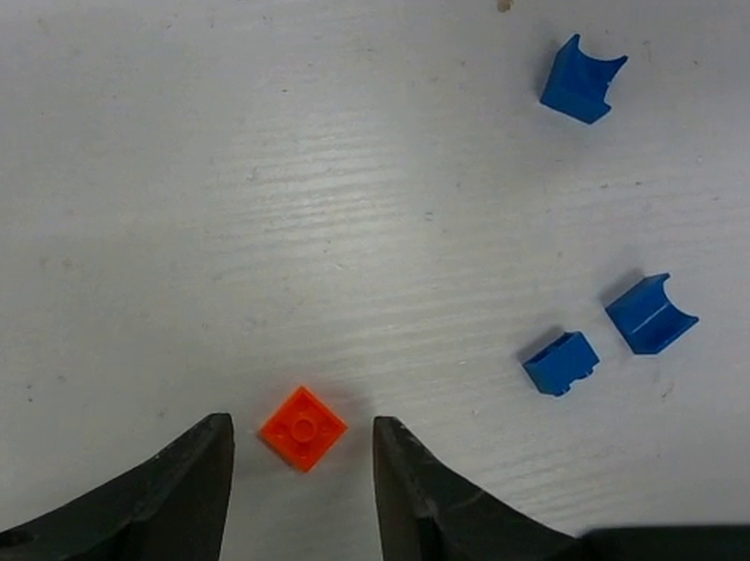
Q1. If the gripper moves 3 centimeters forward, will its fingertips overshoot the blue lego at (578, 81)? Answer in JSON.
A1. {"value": false}

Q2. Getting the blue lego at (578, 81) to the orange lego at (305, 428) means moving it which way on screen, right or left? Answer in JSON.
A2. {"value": "left"}

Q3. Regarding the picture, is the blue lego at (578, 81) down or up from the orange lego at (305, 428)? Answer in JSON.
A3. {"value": "up"}

